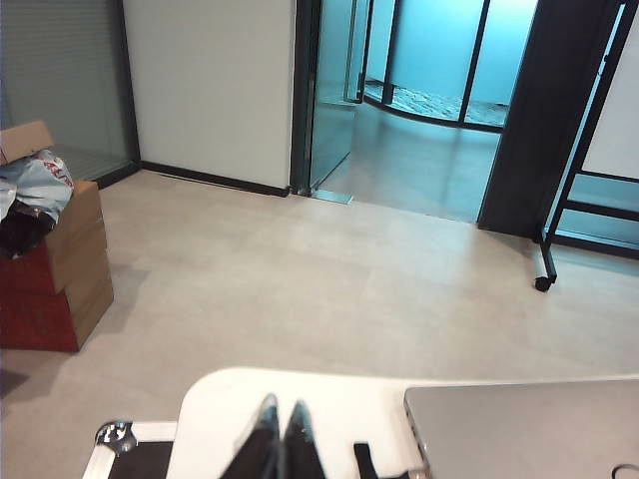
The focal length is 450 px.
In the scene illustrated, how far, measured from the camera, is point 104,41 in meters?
2.370

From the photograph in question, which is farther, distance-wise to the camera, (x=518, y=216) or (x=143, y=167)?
(x=143, y=167)

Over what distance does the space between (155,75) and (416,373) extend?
2129 millimetres

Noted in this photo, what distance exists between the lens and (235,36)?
7.537ft

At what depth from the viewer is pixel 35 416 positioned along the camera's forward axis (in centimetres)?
119.0

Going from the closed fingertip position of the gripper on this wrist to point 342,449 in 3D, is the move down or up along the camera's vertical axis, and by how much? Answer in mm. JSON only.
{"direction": "down", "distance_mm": 141}

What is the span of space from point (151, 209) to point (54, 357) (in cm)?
110.4

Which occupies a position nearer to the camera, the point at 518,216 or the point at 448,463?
the point at 448,463

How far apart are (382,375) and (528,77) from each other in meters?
1.518

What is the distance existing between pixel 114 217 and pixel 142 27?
1040mm

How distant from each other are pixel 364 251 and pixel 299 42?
108.2cm

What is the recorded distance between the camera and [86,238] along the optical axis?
138.8 centimetres

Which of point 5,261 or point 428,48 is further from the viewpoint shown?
point 428,48

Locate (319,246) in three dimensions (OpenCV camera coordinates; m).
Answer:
(-0.038, 0.029, 2.126)

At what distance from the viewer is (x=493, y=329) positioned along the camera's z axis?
167.0 centimetres

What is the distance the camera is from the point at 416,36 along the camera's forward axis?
3762 millimetres

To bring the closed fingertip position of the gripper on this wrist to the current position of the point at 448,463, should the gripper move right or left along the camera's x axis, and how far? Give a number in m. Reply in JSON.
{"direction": "right", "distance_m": 0.105}

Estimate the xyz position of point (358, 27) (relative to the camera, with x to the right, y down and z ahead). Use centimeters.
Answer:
(20.7, -143.0, 305.0)

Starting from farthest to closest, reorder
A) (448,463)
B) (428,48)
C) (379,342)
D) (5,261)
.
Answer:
(428,48) → (379,342) → (5,261) → (448,463)

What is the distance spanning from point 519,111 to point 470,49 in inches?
62.81

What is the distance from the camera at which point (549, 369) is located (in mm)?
1505

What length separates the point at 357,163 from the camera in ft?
10.717

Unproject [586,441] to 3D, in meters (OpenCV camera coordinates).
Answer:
(0.224, 0.174, 0.394)

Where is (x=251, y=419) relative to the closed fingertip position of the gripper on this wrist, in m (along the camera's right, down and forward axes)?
(-0.060, 0.123, 0.313)

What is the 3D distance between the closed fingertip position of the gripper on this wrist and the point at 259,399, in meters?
0.357

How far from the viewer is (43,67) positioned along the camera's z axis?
2050 mm

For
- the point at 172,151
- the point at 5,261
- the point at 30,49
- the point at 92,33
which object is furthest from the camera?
the point at 172,151
